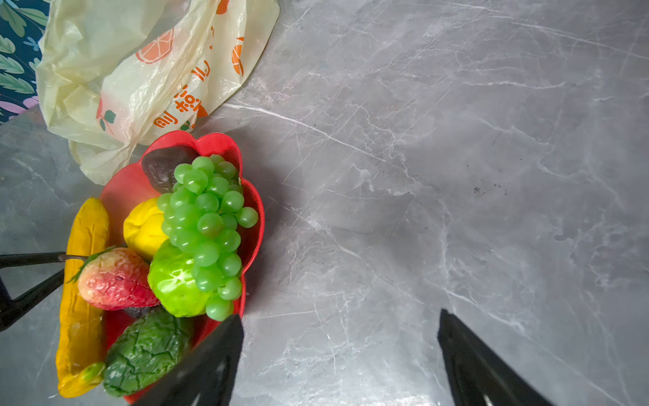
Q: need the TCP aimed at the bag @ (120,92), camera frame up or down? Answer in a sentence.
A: To be aimed dead at the bag, I should move in my camera view up.
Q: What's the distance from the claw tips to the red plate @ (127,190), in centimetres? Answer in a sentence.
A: The gap from the gripper tips to the red plate is around 32.2 cm.
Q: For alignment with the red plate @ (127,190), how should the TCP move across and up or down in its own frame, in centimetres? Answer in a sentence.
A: Aligning the claw with the red plate @ (127,190) in the gripper's own frame takes 25.8 cm left and 3.0 cm down.
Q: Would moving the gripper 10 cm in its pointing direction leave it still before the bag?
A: Yep.
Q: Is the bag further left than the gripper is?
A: Yep.
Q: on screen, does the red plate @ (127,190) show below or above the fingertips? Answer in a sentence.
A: The red plate @ (127,190) appears above the fingertips in the image.
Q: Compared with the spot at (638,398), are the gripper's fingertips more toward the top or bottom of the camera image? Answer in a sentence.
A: The gripper's fingertips are closer to the top edge than the spot at (638,398).
